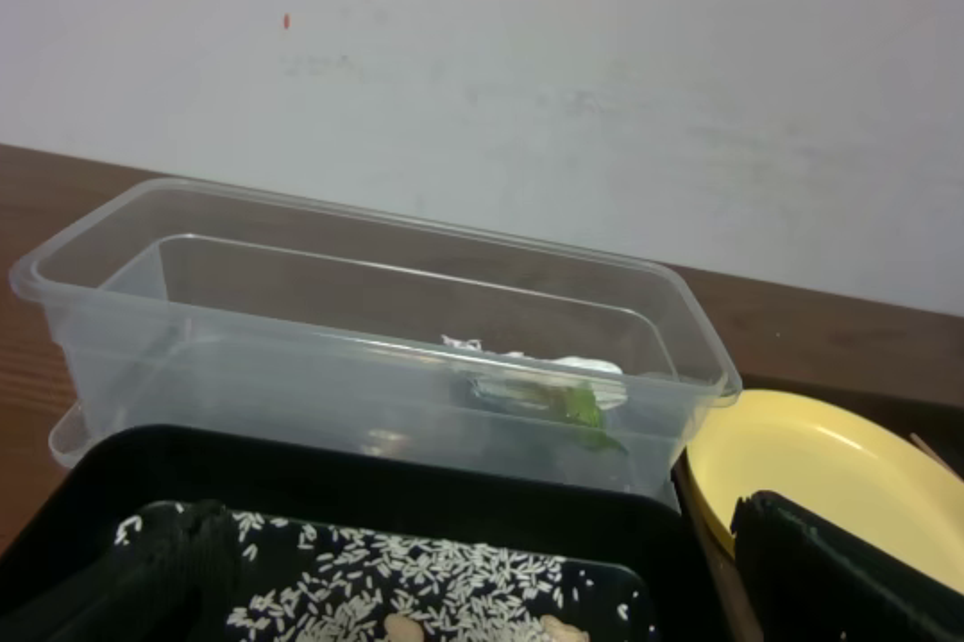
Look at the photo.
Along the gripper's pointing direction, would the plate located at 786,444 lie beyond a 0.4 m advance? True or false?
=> false
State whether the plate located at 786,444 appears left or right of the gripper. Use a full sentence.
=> Horizontally, the plate located at 786,444 is offset from the gripper to the right.
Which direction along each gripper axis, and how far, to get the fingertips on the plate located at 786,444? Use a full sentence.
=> Using the gripper's own axes, the move from the fingertips to the plate located at 786,444 is 0.203 m to the right, 0.171 m down and 0.239 m forward.
